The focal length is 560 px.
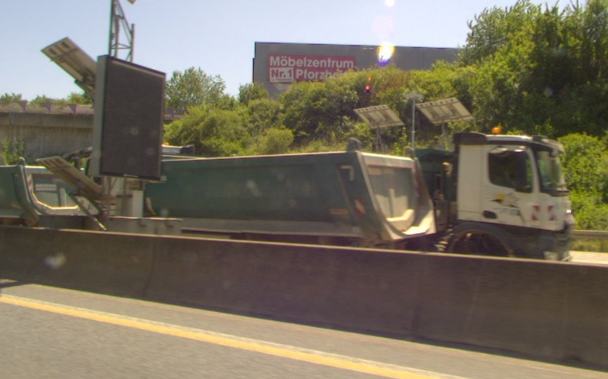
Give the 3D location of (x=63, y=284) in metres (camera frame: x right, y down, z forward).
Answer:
(-3.63, 1.38, 8.79)

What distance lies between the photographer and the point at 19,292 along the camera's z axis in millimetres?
8047

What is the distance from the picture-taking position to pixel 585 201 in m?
24.0

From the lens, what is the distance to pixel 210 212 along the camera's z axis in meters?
12.2

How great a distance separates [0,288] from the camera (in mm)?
8388

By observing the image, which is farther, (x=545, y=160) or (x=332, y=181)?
(x=545, y=160)

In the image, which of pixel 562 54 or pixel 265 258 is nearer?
pixel 265 258

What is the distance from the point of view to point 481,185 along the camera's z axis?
11.5 m

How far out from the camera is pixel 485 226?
11.3m

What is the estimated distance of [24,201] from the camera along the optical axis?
16822mm

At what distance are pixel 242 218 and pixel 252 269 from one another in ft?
15.8

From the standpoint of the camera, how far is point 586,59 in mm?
33020

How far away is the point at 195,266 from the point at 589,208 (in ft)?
66.4

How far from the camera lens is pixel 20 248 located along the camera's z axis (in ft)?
32.5

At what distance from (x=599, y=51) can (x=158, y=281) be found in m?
33.7

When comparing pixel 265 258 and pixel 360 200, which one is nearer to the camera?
pixel 265 258

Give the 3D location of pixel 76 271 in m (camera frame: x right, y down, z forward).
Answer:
(-3.48, 1.21, 8.87)

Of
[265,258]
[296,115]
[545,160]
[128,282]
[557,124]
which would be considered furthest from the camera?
[296,115]

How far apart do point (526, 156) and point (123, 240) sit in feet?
24.5

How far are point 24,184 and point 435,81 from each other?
30.4 metres

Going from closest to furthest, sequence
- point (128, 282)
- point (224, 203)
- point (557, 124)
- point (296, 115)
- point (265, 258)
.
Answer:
point (265, 258)
point (128, 282)
point (224, 203)
point (557, 124)
point (296, 115)

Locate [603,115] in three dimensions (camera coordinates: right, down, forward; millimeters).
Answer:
(16676, -3962, 30289)

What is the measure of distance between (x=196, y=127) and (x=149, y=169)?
110ft
